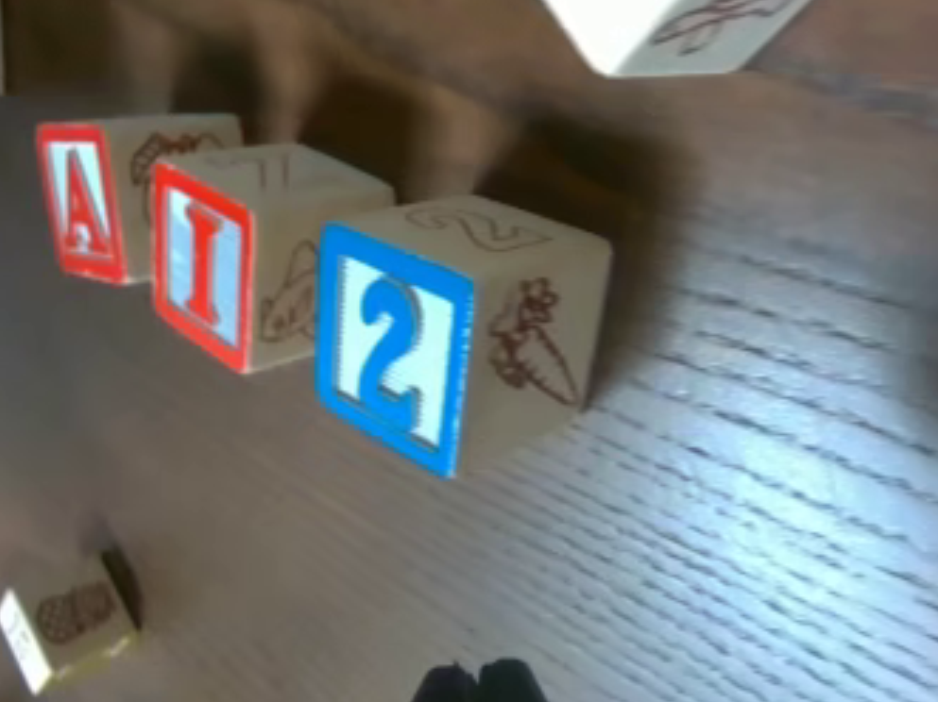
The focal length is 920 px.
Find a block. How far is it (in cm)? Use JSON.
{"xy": [463, 284], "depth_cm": 10.9}
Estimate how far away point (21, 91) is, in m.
0.24
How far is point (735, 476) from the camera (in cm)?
12.6
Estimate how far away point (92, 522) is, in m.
0.30
